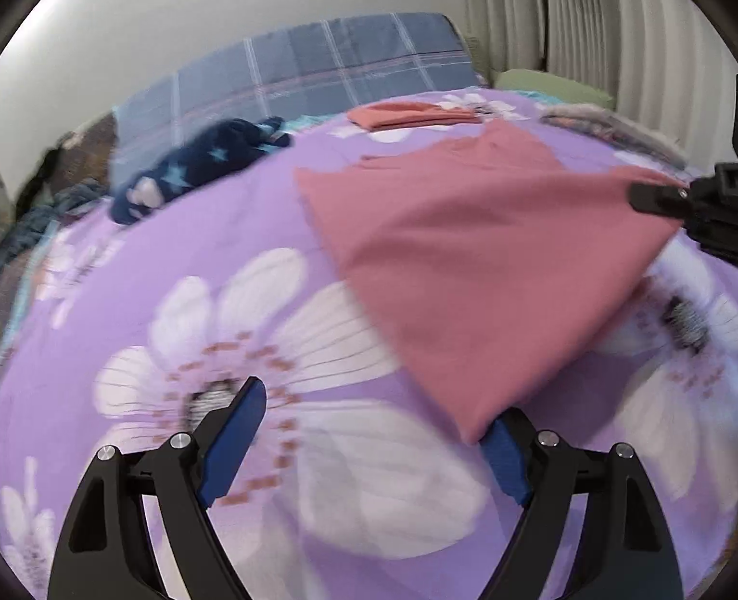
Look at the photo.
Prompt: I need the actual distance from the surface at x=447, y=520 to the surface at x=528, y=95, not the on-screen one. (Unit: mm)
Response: 1117mm

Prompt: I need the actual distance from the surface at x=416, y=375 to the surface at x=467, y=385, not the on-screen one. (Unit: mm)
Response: 25mm

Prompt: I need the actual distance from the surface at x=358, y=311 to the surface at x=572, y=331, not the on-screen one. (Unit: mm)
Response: 115mm

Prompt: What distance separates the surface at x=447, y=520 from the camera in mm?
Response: 92mm

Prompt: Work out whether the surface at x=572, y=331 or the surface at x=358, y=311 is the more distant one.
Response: The surface at x=358, y=311

